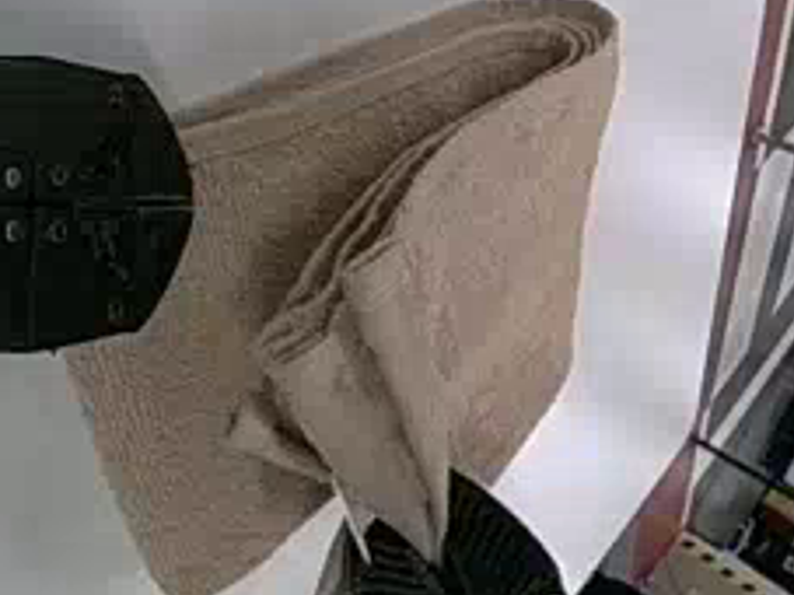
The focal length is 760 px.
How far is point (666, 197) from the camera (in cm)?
51.7
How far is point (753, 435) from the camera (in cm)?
703.4
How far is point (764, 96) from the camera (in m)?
3.222
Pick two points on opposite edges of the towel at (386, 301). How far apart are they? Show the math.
True size ~ 19.3 cm
Edges: (86, 409), (583, 231)
Apparent size = sqrt((583 - 86)**2 + (409 - 231)**2) = 528 px
